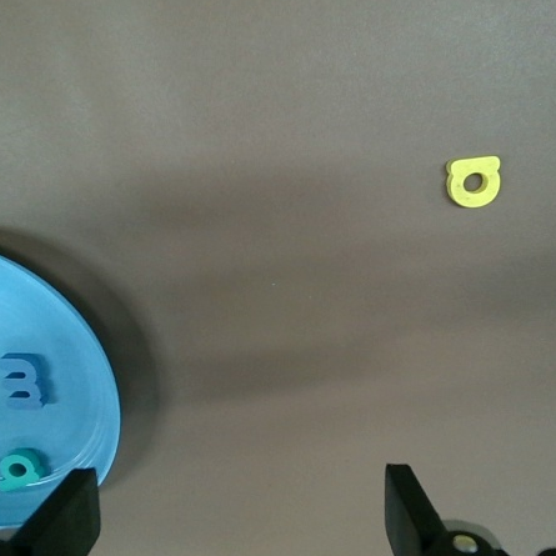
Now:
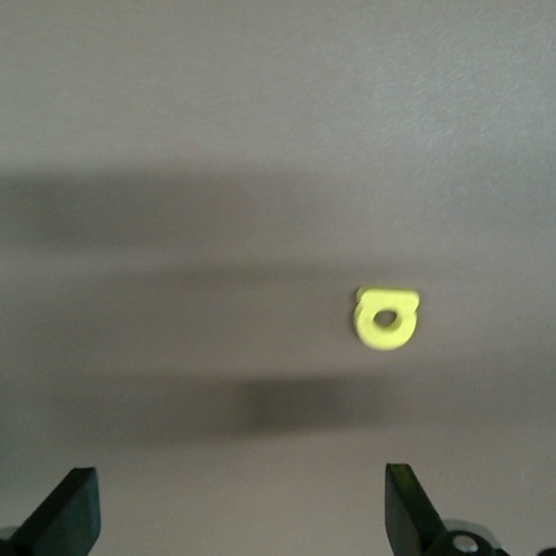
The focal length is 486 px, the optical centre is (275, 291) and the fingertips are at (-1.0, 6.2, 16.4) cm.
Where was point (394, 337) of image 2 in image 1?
[483, 196]
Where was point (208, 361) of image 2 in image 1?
[332, 241]
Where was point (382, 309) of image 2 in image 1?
[470, 174]
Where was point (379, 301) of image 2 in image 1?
[466, 168]
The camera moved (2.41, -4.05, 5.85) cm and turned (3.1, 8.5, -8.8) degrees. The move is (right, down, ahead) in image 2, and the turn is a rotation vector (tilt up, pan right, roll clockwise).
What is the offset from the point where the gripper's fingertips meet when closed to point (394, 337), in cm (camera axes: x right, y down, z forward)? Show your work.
In image 1: (483, 196)
Lens distortion: small
With the camera's turn undone = (483, 196) rotated by (-3.1, -8.5, 8.8) degrees = (411, 253)
Disparity in y = 253 − 337 = -84 px
Pixels from centre = 253 − 291 = -38 px
Depth = (focal length × move down − pixels from centre × move ahead) ÷ disparity = (486 × (-4.05) − (-38) × 5.85) ÷ (-84) = (-1968.3 − (-222.3)) ÷ (-84) = -1746 ÷ (-84) = 20.8 cm
Right of the camera = (x − centre x) × depth ÷ focal length = (394 − 275) × 20.8 ÷ 486 = 5.1 cm
Down from the camera = (y − centre y) × depth ÷ focal length = (337 − 291) × 20.8 ÷ 486 = 2.0 cm
From the fingertips = (right, down, depth) − fingertips = (5.1, 2.0, 20.8) − (-1.0, 6.2, 16.4) = (6.1, -4.2, 4.4) cm
Would the fingertips close on that exact spot? no
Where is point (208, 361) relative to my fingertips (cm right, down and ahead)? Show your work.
In image 1: (332, 241)
Lens distortion: small
With the camera's turn undone = (332, 241) rotated by (-3.1, -8.5, 8.8) degrees = (265, 271)
Disparity in y = 271 − 361 = -90 px
Pixels from centre = 271 − 291 = -20 px
Depth = (focal length × move down − pixels from centre × move ahead) ÷ disparity = (486 × (-4.05) − (-20) × 5.85) ÷ (-90) = (-1968.3 − (-117)) ÷ (-90) = -1851.3 ÷ (-90) = 20.6 cm
Right of the camera = (x − centre x) × depth ÷ focal length = (208 − 275) × 20.6 ÷ 486 = -2.8 cm
Down from the camera = (y − centre y) × depth ÷ focal length = (361 − 291) × 20.6 ÷ 486 = 3.0 cm
From the fingertips = (right, down, depth) − fingertips = (-2.8, 3.0, 20.6) − (-1.0, 6.2, 16.4) = (-1.8, -3.2, 4.2) cm
Would the fingertips close on that exact spot? no
